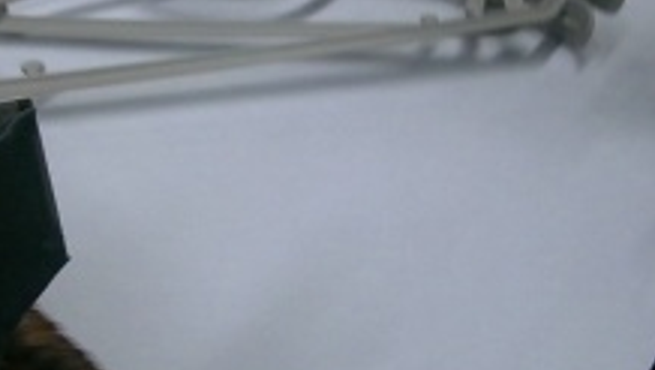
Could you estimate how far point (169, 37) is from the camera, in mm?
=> 341
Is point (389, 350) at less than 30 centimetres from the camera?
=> yes
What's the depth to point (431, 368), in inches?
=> 9.3
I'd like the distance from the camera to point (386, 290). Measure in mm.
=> 257
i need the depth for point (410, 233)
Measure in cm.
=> 27.8
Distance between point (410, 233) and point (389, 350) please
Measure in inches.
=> 2.2
